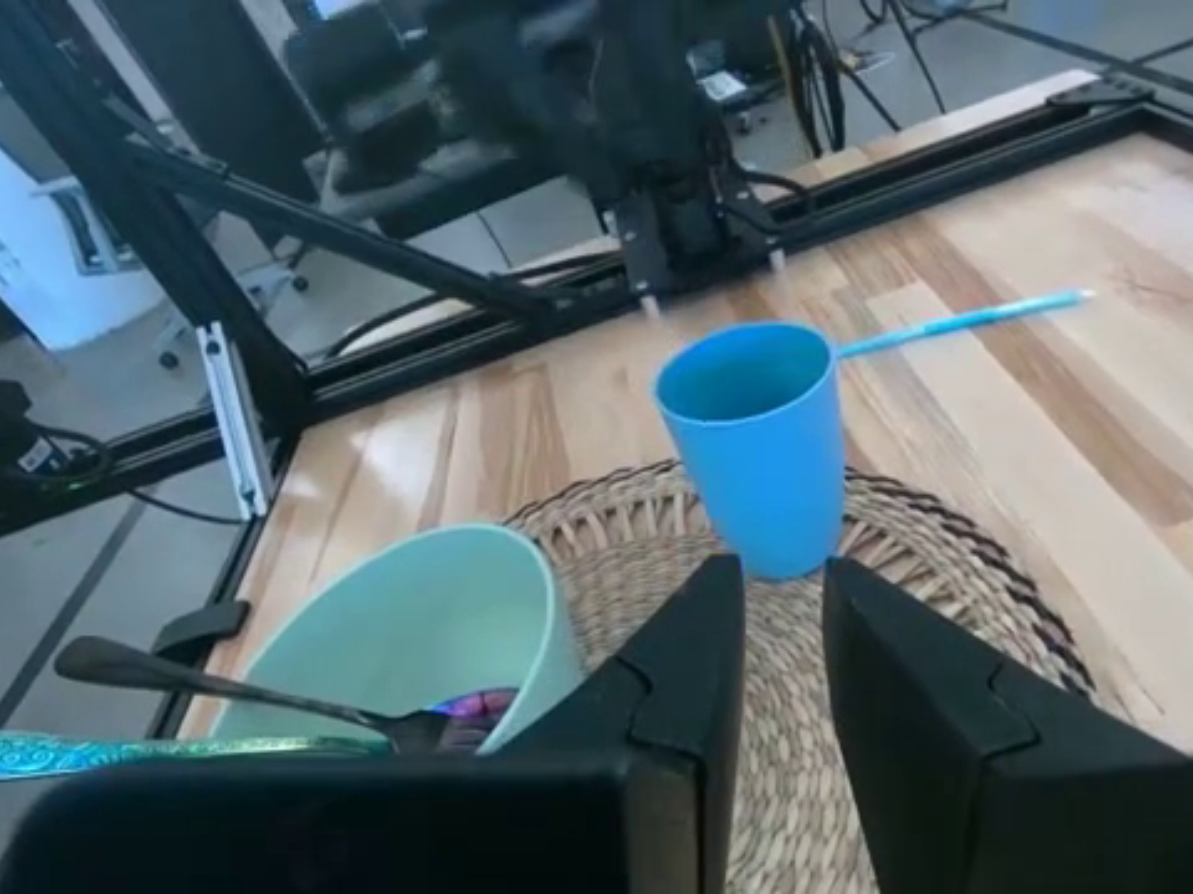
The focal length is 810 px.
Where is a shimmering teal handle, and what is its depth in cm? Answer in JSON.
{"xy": [1, 756], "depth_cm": 28.7}
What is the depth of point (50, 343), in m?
3.844
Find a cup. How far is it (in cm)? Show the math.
Location: (746, 388)
Endpoints: (743, 326), (759, 574)
Size in pixels = √((759 − 743)² + (574 − 326)²) = 249 px
Physical size ≈ 11.5 cm
Distance from the camera = focal length × physical size ÷ size in pixels = 810 × 11.5 ÷ 249 = 37.4 cm
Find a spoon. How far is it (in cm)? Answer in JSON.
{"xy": [100, 661], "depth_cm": 32.8}
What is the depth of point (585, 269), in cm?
73.7
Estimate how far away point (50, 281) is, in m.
3.707
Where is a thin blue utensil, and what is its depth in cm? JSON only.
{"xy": [1062, 299], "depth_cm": 50.9}
